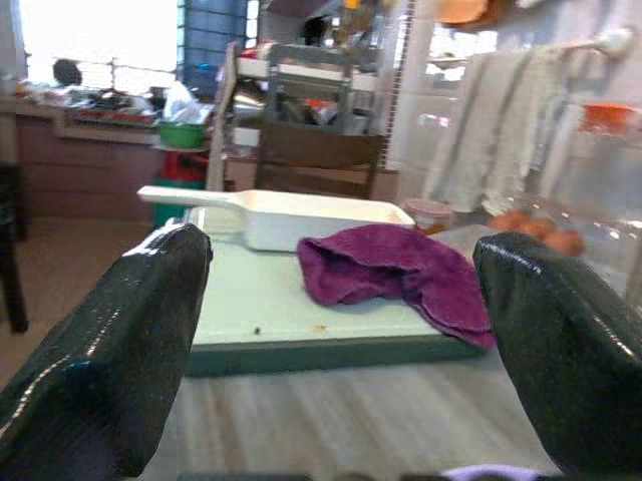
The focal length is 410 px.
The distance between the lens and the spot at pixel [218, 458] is nine inches.
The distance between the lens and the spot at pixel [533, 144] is thirty inches.
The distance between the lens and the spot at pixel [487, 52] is thirty-six inches.
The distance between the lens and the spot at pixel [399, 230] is sixteen inches.
